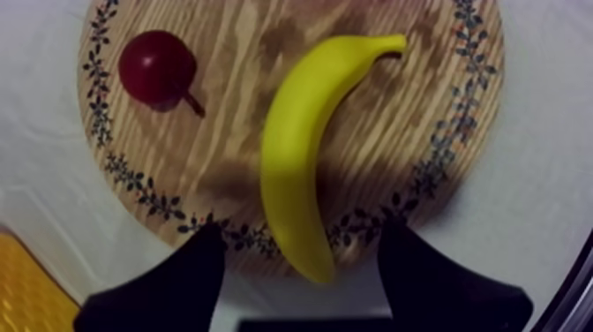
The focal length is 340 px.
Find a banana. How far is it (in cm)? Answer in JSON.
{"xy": [296, 168], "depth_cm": 18.8}
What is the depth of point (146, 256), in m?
0.254
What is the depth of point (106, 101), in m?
0.239
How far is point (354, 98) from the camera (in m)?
0.220
